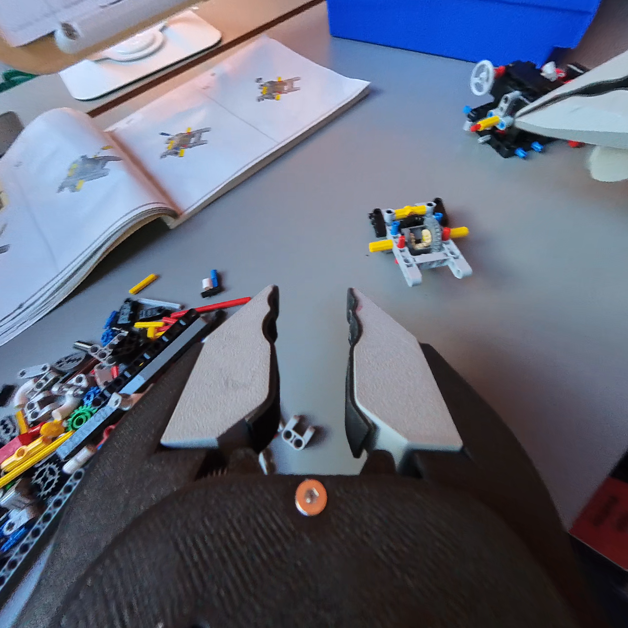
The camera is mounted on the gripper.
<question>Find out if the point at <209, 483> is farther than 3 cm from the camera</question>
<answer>Yep.</answer>
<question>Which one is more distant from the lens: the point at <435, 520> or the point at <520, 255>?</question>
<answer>The point at <520, 255>.</answer>
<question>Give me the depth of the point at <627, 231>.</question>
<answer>About 20.3 cm.</answer>
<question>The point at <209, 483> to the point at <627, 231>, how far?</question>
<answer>About 31.7 cm.</answer>
